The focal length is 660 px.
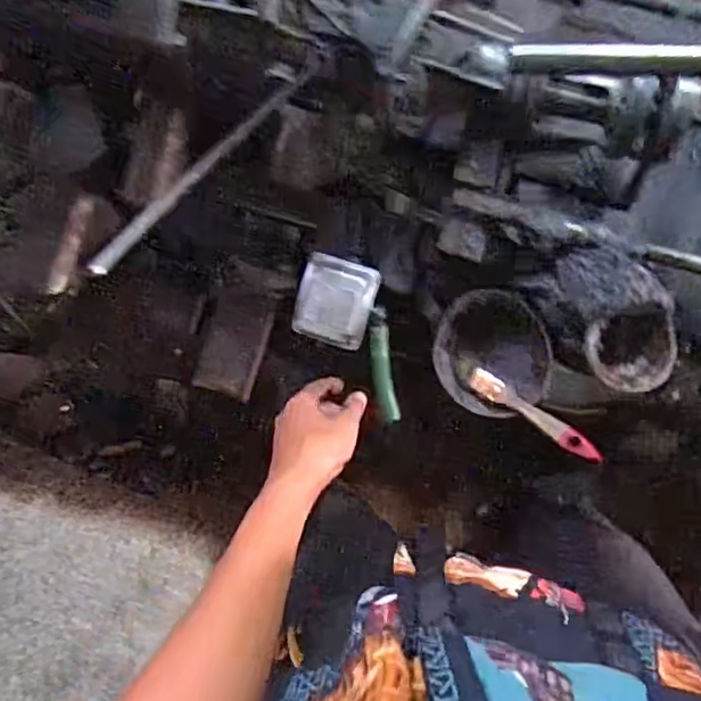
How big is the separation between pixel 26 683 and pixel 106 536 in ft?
1.356

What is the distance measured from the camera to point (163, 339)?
134.8 cm

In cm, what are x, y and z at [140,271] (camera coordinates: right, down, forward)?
(-41.0, -15.5, 128.5)

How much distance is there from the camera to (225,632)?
40.6cm

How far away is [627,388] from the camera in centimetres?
61.8

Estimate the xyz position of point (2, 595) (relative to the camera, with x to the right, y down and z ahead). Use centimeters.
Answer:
(-47.8, 33.7, 90.4)

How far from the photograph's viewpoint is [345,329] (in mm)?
672

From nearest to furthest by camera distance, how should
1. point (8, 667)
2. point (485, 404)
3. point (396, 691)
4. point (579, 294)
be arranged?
point (396, 691) → point (579, 294) → point (485, 404) → point (8, 667)

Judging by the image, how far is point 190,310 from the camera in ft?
4.251

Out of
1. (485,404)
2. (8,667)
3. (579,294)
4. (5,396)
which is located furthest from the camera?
(5,396)

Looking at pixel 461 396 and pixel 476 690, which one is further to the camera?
pixel 461 396

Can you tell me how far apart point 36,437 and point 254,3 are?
1.004 m

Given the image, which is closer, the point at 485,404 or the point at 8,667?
the point at 485,404

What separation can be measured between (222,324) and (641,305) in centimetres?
80.7

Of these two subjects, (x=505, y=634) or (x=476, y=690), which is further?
(x=505, y=634)

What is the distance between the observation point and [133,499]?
1.288m

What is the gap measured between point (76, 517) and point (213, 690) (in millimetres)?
911

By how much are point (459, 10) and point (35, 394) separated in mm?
1061

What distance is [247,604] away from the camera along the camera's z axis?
16.72 inches

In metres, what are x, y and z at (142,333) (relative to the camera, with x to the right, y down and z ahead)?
(-0.421, -0.033, 1.332)

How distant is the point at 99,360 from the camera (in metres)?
1.308

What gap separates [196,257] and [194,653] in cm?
94.2

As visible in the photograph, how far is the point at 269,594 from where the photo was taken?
0.439 metres
